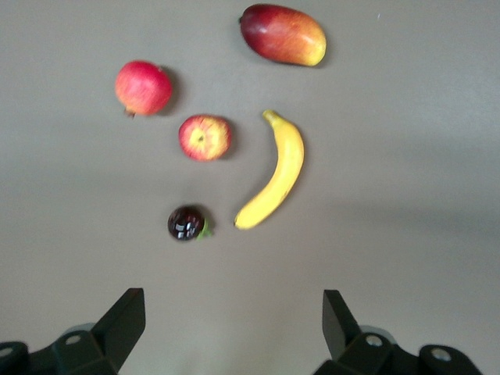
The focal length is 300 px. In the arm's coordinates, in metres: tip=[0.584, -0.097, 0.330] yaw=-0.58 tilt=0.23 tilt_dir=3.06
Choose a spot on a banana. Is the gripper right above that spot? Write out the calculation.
Banana: at (274, 176)
Spot straight below the gripper: (286, 192)
Gap right in the picture ≈ -0.018 m
Gap up in the picture ≈ 0.023 m
Picture right, in the arm's axes = (cos(yaw), sin(yaw)) = (cos(-0.58), sin(-0.58)) = (0.836, -0.548)
Picture up, in the arm's axes = (-sin(yaw), cos(yaw)) = (0.548, 0.836)
Move = gap right × picture right + gap up × picture up = -0.018 × (0.836, -0.548) + 0.023 × (0.548, 0.836) = (-0.002, 0.029) m
Goal = tip + move = (0.584, -0.097) + (-0.002, 0.029) = (0.582, -0.068) m
Distance to move = √((-0.002)² + 0.029²) = 0.029 m
Lined up (within 0.02 m)? 0.029 ≥ 0.02, so no
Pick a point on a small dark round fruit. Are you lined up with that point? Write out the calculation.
Small dark round fruit: at (185, 223)
Spot straight below the gripper: (286, 192)
Gap right in the picture ≈ -0.160 m
Gap up in the picture ≈ -0.050 m
Picture right, in the arm's axes = (cos(yaw), sin(yaw)) = (cos(-0.58), sin(-0.58)) = (0.836, -0.548)
Picture up, in the arm's axes = (-sin(yaw), cos(yaw)) = (0.548, 0.836)
Move = gap right × picture right + gap up × picture up = -0.160 × (0.836, -0.548) + (-0.050) × (0.548, 0.836) = (-0.161, 0.046) m
Goal = tip + move = (0.584, -0.097) + (-0.161, 0.046) = (0.423, -0.051) m
Distance to move = √((-0.161)² + 0.046²) = 0.167 m
Lined up (within 0.02 m)? 0.167 ≥ 0.02, so no
